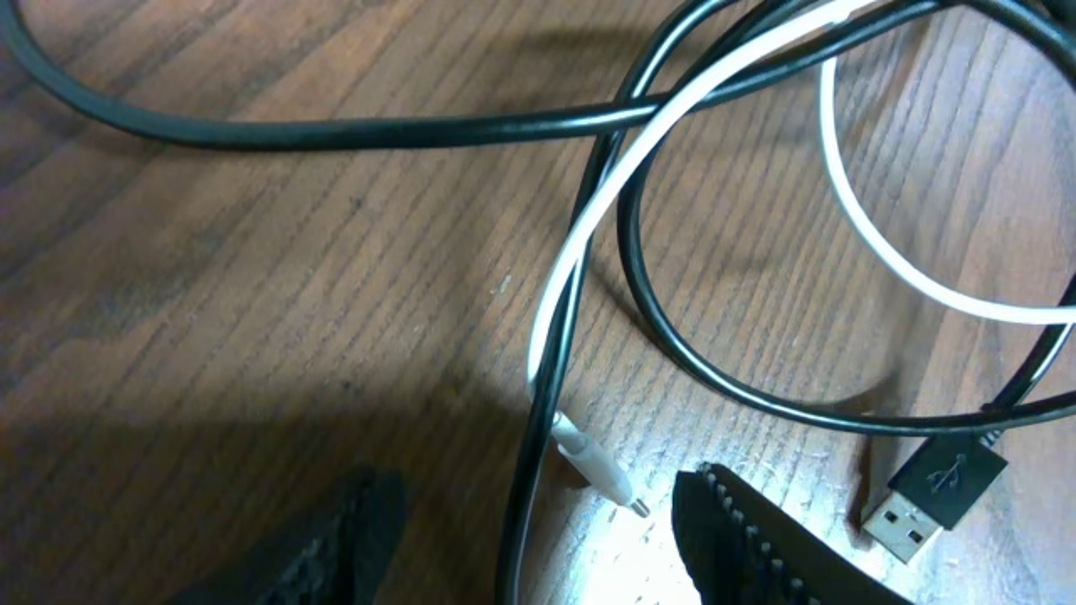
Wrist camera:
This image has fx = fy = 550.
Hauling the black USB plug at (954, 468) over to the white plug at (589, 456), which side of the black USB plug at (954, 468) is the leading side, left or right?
left
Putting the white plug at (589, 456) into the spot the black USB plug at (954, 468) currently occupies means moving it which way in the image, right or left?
right
